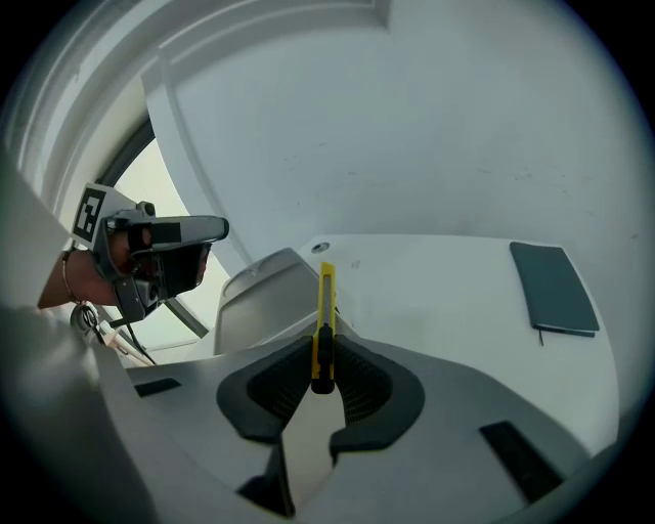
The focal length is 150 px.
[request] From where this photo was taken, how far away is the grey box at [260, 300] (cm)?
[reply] approx. 25.1 cm
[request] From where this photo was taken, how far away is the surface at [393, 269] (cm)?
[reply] approx. 32.3 cm
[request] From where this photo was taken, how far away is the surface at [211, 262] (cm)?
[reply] approx. 90.8 cm
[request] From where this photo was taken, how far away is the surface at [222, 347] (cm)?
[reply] approx. 18.1 cm
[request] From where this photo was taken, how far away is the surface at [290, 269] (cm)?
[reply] approx. 30.2 cm
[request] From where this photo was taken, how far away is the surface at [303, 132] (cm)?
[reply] approx. 45.2 cm
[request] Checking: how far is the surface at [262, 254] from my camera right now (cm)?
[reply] approx. 64.6 cm
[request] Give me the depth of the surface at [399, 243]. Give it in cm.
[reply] approx. 39.3 cm
